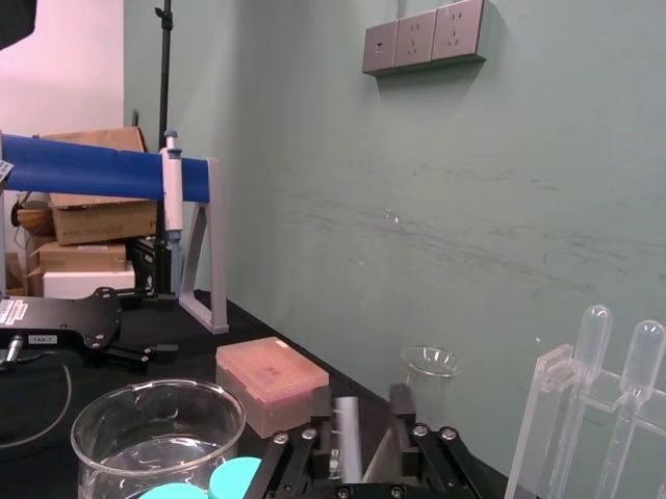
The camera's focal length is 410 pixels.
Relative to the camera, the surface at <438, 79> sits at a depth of seventy-five centimetres.
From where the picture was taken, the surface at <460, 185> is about seventy-three centimetres away.
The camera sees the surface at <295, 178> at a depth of one hundred ten centimetres.
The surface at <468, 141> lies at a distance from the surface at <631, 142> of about twenty-four centimetres.
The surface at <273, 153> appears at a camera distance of one hundred seventeen centimetres.
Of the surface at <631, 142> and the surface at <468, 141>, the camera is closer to the surface at <631, 142>.
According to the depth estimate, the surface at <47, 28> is two hundred fourteen centimetres from the camera.
